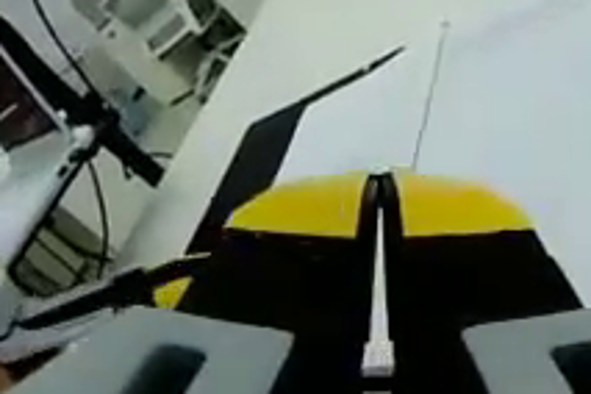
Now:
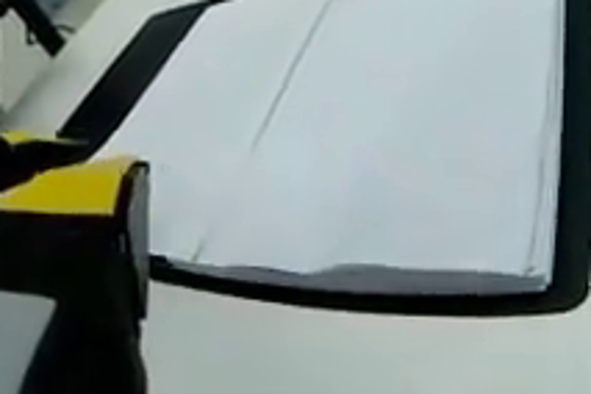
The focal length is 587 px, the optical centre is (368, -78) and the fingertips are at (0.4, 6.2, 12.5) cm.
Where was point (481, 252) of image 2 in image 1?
out of view
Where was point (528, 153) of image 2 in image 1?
out of view
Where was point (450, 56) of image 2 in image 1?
[580, 96]
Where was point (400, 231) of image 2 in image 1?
out of view
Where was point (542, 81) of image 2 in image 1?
out of view
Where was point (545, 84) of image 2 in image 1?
out of view
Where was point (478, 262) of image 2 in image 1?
out of view
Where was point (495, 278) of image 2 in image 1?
out of view
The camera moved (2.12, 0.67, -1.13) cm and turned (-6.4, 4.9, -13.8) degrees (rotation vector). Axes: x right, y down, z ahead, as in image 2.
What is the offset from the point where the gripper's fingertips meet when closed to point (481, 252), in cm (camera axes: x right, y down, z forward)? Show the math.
Same point in image 1: out of view, so can't triangulate
Estimated depth ≈ 20.4 cm
Right of the camera ≈ 4.5 cm
Down from the camera ≈ 13.1 cm
Offset = (right, down, depth) - fingertips = (4.5, 13.1, 20.4) - (0.4, 6.2, 12.5) = (4.1, 6.9, 7.9) cm
Would the fingertips close on that exact spot? no
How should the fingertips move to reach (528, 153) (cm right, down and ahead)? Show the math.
Same point in image 1: out of view, so can't triangulate
Estimated depth ≈ 24.0 cm
Right of the camera ≈ 7.1 cm
Down from the camera ≈ 10.3 cm
Offset = (right, down, depth) - fingertips = (7.1, 10.3, 24.0) - (0.4, 6.2, 12.5) = (6.7, 4.1, 11.5) cm
Would the fingertips close on that exact spot? no
